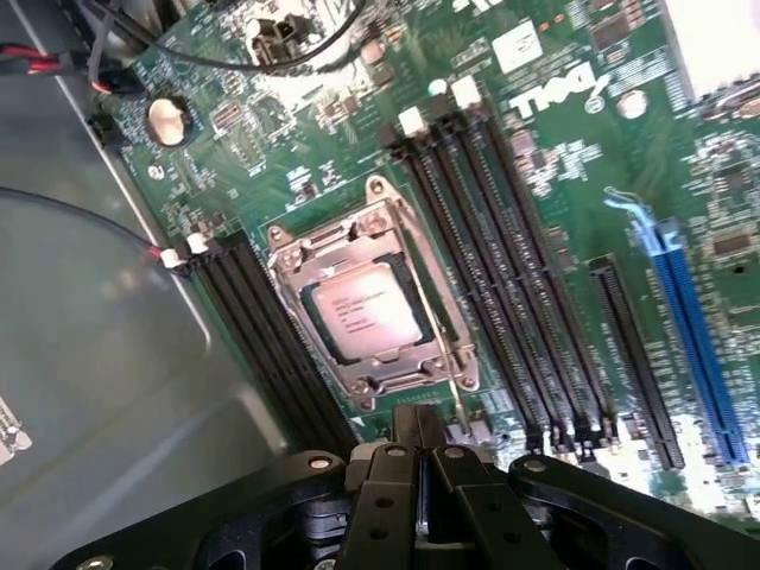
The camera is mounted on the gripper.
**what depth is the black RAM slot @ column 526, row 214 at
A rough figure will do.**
About 17cm.

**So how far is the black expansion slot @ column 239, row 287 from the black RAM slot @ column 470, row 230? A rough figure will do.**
approx 12cm

